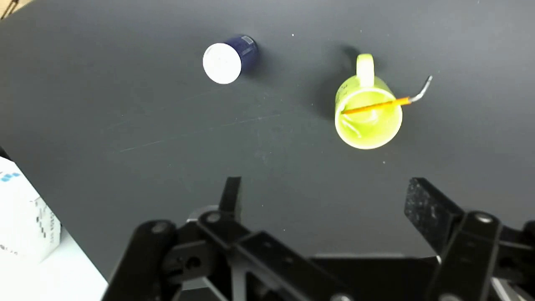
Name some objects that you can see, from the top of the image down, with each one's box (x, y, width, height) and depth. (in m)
1. blue can white lid: [203, 43, 39, 41], 0.408 m
2. yellow-green mug: [335, 54, 68, 95], 0.460 m
3. orange handled metal tool: [341, 76, 92, 38], 0.372 m
4. white box: [0, 157, 61, 106], 1.009 m

